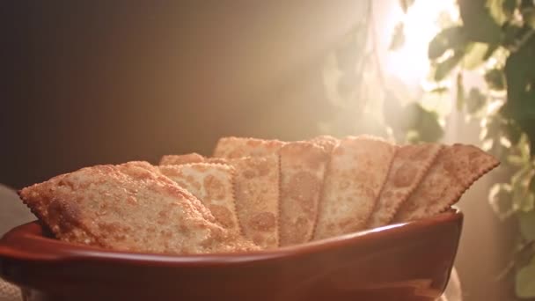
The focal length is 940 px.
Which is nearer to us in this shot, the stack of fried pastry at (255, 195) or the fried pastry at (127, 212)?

the fried pastry

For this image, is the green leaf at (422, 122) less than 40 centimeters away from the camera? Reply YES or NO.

NO

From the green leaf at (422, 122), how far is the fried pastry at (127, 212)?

35 centimeters

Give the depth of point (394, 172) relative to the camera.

55 centimeters

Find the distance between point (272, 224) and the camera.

51 centimeters

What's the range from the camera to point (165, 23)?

82 centimeters

